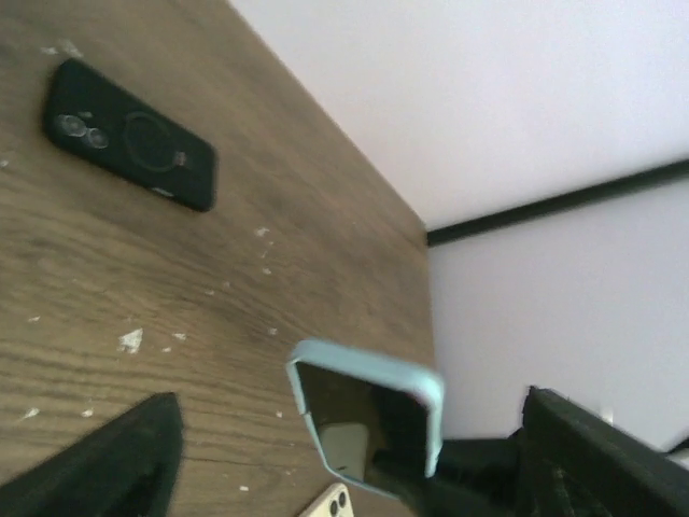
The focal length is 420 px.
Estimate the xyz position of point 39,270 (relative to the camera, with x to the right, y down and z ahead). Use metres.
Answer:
(-0.205, 0.006, 0.276)

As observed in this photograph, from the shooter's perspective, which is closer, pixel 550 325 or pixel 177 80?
pixel 177 80

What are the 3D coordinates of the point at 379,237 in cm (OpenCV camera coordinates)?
(5.4, -4.4, 74.9)

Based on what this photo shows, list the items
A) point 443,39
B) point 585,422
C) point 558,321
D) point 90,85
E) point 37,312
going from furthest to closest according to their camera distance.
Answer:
point 558,321 > point 443,39 > point 90,85 > point 37,312 > point 585,422

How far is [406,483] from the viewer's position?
234 millimetres

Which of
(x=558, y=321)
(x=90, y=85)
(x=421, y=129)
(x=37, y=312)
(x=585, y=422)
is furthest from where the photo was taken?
(x=558, y=321)

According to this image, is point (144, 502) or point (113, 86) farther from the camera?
point (113, 86)

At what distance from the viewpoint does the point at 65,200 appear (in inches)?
11.86

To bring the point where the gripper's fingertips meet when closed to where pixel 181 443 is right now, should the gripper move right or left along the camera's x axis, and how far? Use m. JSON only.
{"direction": "left", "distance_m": 0.038}

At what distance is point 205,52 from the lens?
470 mm

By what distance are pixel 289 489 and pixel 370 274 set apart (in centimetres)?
35.1

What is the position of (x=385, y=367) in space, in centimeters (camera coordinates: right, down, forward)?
(1.6, 4.7, 18.7)

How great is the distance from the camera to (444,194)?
882 mm

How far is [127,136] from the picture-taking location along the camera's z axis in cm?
34.4

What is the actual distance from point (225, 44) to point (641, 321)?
2.566 feet

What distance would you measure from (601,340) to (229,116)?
71.0cm

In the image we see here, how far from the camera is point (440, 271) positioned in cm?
97.7

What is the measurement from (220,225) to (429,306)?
1.807ft

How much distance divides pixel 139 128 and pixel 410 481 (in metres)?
0.34

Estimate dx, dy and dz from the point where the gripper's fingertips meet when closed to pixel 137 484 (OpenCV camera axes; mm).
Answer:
(-42, 9, -14)

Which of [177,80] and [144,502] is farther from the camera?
[177,80]

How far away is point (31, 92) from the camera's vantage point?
0.30 meters

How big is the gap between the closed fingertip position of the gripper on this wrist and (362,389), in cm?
9.9

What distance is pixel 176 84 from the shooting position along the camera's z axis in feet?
1.38

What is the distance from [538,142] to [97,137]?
686mm

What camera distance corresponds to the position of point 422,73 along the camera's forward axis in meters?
0.62

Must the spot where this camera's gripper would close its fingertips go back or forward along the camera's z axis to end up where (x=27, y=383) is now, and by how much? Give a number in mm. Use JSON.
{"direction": "forward", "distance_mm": 161}
